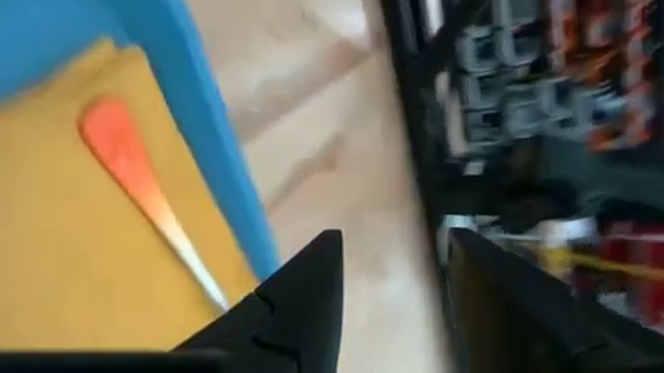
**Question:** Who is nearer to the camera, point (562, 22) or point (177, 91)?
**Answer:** point (177, 91)

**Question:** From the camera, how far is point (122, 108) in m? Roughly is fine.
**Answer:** ~0.21 m

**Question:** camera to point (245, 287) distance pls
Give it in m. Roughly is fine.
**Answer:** ~0.27 m

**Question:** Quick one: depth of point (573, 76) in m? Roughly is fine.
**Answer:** ~1.84 m

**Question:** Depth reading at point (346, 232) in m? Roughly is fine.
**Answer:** ~0.40 m

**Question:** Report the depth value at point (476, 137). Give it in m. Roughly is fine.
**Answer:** ~2.09 m

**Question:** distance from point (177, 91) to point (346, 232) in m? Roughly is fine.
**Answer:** ~0.21 m

